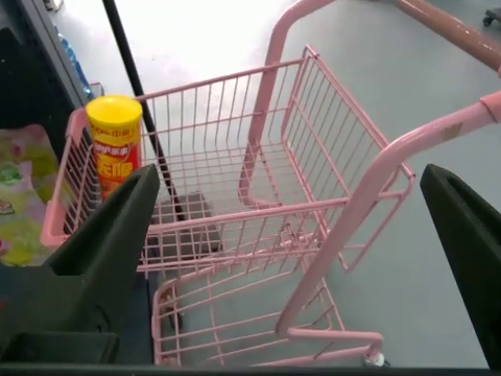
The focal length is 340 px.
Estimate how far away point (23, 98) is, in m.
0.651
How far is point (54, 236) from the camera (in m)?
0.425
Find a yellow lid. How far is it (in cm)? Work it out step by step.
Pixel: (113, 110)
Edges: (86, 111), (141, 111)
Span in the image = 141 - 86 = 55 px
Real span ~ 6.8 cm
Distance from the camera = focal length * real span / span in the image = 340 * 6.8 / 55 = 42.0 cm
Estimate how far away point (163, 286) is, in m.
1.021
